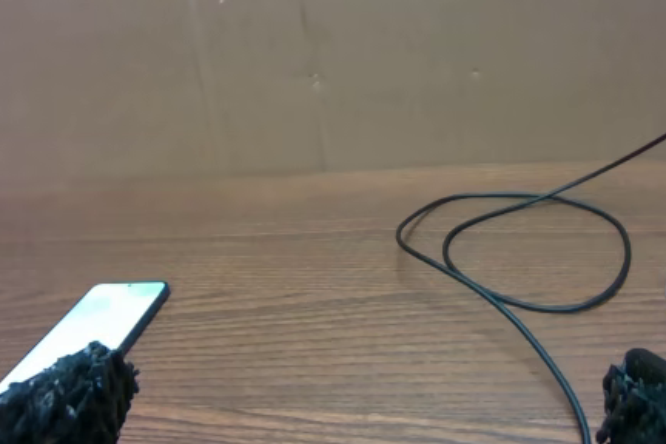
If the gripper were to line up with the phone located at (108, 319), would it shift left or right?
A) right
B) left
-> B
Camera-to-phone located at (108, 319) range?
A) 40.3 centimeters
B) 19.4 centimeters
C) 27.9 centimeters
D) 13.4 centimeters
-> A
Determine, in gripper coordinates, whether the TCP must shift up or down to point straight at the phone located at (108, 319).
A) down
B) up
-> A
